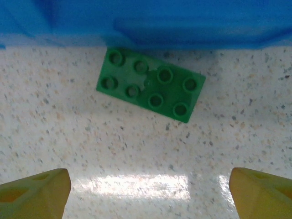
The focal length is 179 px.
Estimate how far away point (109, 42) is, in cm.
9.6
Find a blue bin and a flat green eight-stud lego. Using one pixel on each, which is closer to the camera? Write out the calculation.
Blue bin: pixel (182, 23), depth ≈ 6.9 cm
Flat green eight-stud lego: pixel (150, 90), depth ≈ 11.2 cm
Compare the depths: 6.9 < 11.2
Answer: blue bin
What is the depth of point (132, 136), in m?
0.14
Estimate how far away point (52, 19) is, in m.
0.07
